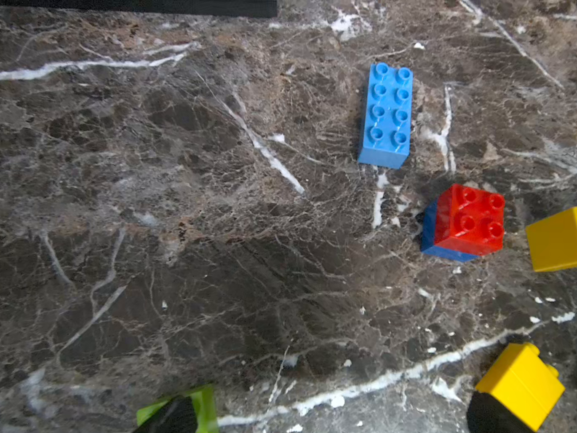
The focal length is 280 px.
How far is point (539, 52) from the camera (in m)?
0.25
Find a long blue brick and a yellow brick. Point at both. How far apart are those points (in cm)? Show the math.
Long blue brick: pixel (388, 109), depth ≈ 19.5 cm
Yellow brick: pixel (568, 243), depth ≈ 17.6 cm
Gap across the image ≈ 13.8 cm
Depth gap = 19.5 − 17.6 = 1.9 cm
Straight-line distance = √(gap across the image² + depth gap²) = √(13.8² + 1.9²) = 13.9 cm
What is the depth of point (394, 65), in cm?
22.8
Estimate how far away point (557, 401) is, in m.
0.18
